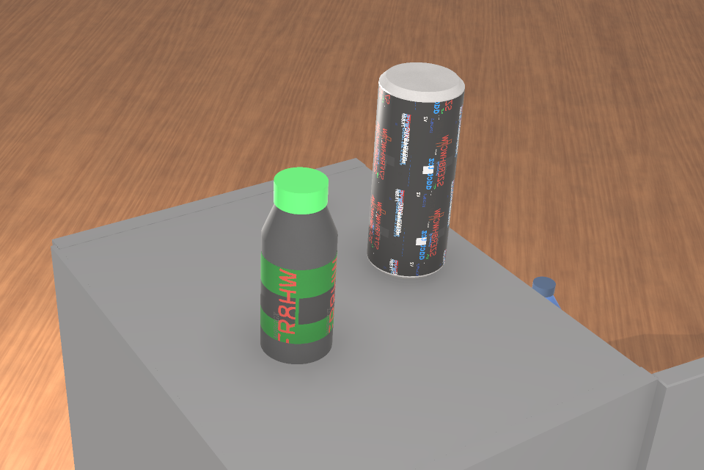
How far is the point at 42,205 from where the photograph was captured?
1866 millimetres

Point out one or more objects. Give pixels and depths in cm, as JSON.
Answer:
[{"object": "bottle", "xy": [298, 269], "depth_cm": 60.9}]

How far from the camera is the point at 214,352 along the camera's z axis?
650 mm

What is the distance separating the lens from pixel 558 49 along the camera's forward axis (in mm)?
2595

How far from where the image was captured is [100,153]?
2.036 metres

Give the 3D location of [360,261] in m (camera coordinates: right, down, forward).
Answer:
(0.006, 0.018, 0.741)

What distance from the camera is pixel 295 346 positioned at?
637 millimetres

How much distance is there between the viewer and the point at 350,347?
0.660m

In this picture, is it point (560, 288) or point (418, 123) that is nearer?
point (418, 123)

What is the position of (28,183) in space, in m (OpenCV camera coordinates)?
(-0.565, -0.089, 1.927)

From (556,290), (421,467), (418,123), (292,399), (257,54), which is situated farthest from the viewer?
(257,54)

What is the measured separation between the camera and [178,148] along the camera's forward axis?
2069 millimetres

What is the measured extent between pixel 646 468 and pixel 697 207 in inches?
54.56

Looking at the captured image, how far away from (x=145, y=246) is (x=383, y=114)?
191mm

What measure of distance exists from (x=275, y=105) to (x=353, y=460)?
1725mm

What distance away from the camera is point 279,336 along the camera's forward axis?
0.636 meters

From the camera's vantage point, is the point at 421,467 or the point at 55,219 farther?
the point at 55,219

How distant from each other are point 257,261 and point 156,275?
0.068 metres
